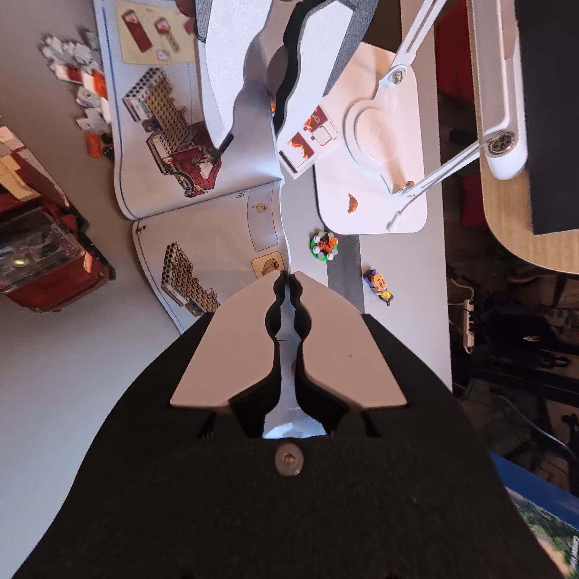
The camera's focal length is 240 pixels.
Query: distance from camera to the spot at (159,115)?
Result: 195 mm
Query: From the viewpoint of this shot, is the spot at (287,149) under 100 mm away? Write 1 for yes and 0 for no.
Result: 0
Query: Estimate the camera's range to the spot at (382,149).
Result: 290 mm
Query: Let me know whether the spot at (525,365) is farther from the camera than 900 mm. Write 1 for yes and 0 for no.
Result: 1
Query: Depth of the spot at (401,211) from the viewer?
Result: 292 mm
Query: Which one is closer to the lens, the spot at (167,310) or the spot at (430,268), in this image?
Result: The spot at (167,310)
